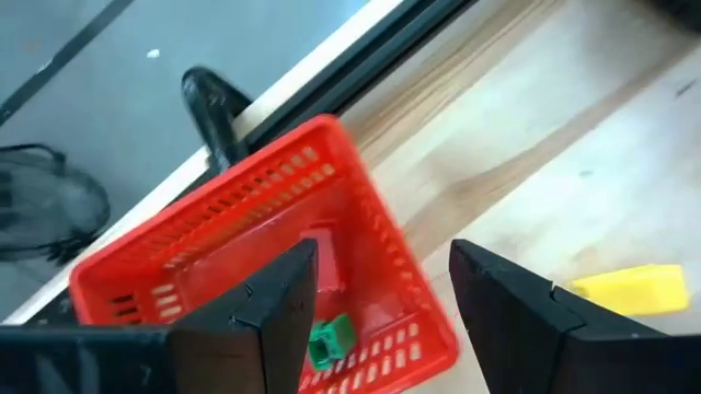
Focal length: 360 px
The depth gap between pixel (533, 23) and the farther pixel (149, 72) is 112.2 cm.
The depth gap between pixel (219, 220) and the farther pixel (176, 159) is 105.8 cm.
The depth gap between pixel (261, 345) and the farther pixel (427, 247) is 13.1 cm.
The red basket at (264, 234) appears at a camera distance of 21.0 cm.
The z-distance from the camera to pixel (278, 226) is 20.9 cm.
